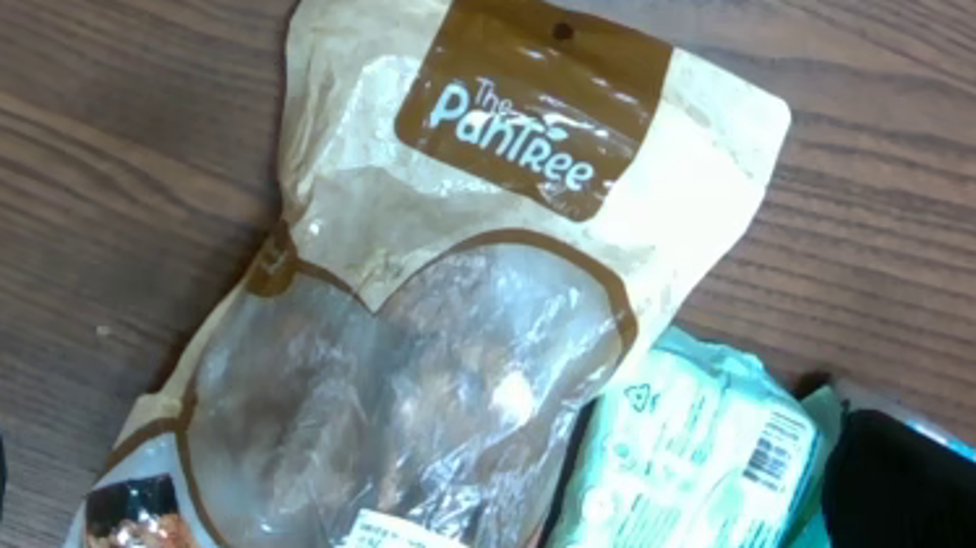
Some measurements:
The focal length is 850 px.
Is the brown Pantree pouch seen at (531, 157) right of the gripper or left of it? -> Right.
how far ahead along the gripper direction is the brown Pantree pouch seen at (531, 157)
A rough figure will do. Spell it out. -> One hundred fifty-five millimetres.
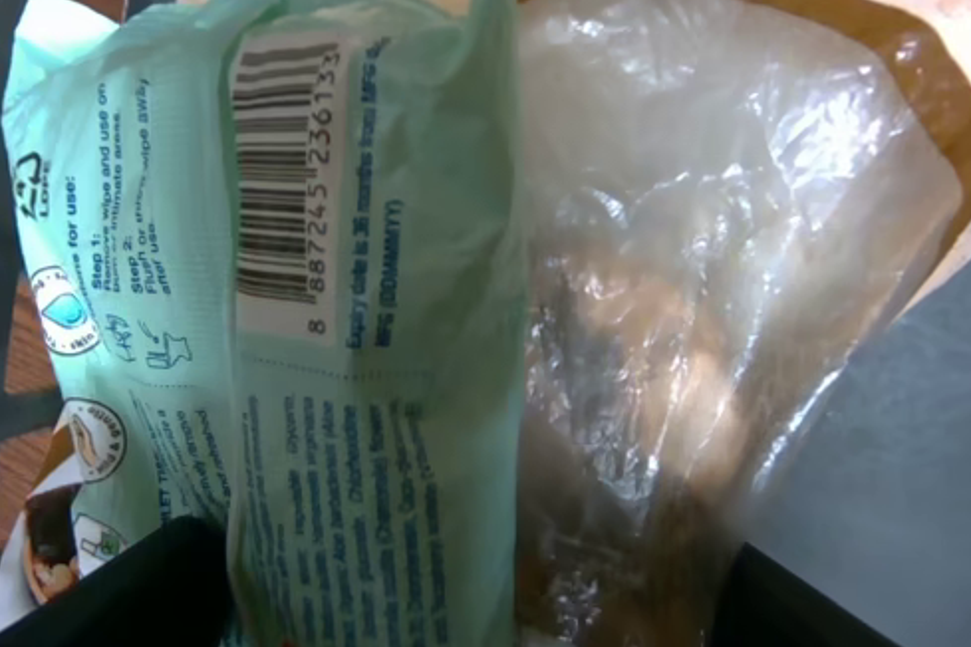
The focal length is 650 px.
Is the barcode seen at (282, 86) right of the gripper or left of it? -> Left.
